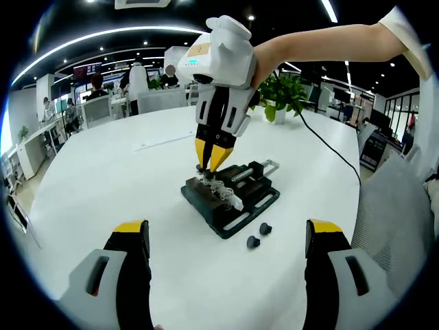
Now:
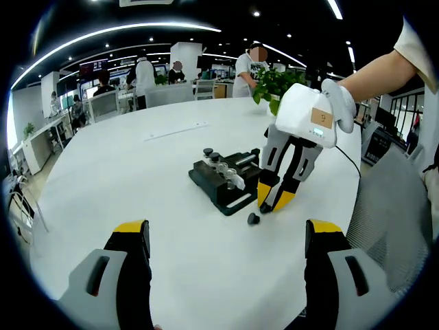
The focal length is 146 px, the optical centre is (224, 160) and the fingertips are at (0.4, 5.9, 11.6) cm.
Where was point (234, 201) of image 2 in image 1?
[231, 222]
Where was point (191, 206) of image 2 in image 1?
[184, 227]
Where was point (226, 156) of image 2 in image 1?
[221, 170]
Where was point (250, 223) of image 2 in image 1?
[250, 246]
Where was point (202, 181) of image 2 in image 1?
[196, 200]
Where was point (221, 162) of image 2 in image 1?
[216, 180]
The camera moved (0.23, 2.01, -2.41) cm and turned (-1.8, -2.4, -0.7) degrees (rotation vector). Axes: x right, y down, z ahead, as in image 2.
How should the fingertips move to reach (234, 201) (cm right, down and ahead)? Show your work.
Same point in image 1: (231, 222)
Lens distortion: too large to triangulate
Depth by eye ~ 24.2 cm
Right of the camera ~ 1.6 cm
Down from the camera ~ 7.1 cm
Offset = (right, down, depth) - fingertips = (1.6, 7.1, 24.2) - (0.4, 5.9, 11.6) = (1.2, 1.2, 12.6) cm
Between the fingers? no
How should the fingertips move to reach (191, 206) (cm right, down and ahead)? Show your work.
Same point in image 1: (184, 227)
Lens distortion: too large to triangulate
Depth by eye ~ 23.0 cm
Right of the camera ~ -5.6 cm
Down from the camera ~ 7.7 cm
Offset = (right, down, depth) - fingertips = (-5.6, 7.7, 23.0) - (0.4, 5.9, 11.6) = (-6.0, 1.8, 11.4) cm
Between the fingers? no
